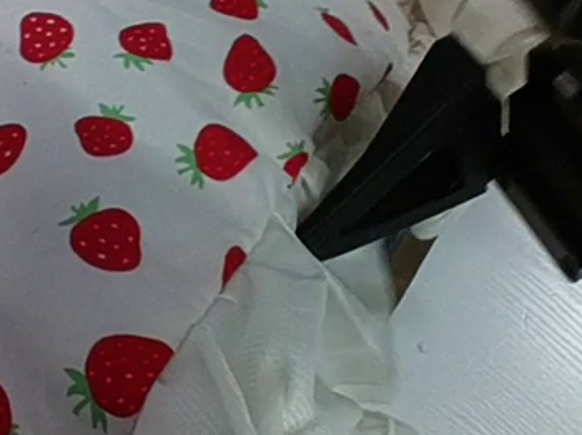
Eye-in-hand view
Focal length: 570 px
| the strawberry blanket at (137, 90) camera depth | 6 inches |
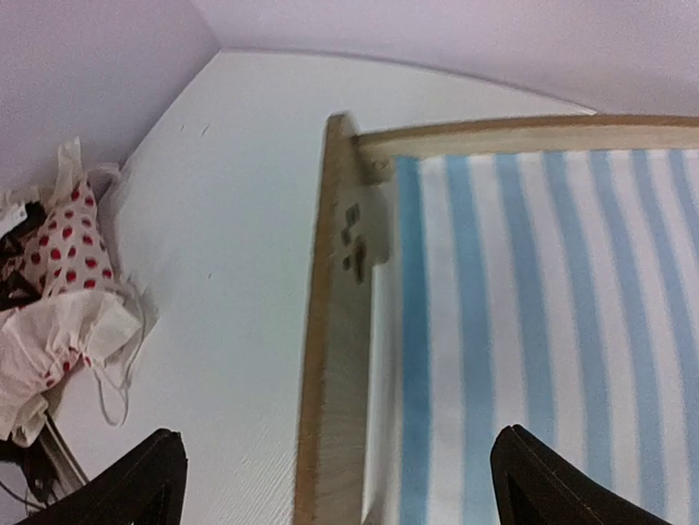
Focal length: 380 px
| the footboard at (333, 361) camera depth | 8 inches |
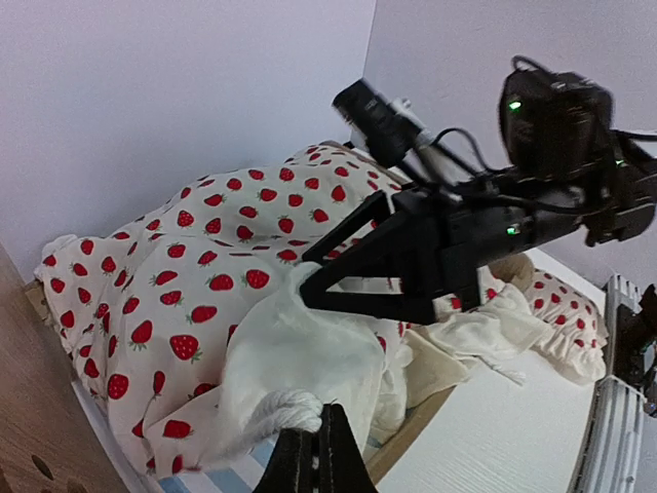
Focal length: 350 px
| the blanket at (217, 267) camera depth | 10 inches |
